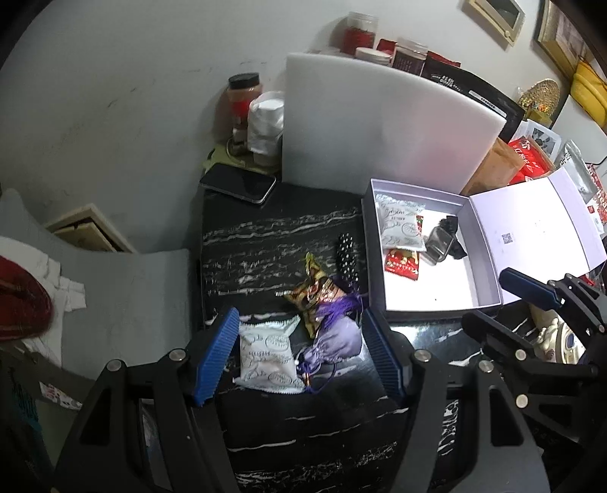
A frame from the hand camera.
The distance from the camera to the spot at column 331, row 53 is 39 centimeters.
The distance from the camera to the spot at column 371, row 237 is 40 centimeters.
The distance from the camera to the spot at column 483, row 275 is 37 centimeters.
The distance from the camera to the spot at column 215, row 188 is 47 centimeters.
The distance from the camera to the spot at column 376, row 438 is 26 centimeters.
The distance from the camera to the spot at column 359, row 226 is 44 centimeters.
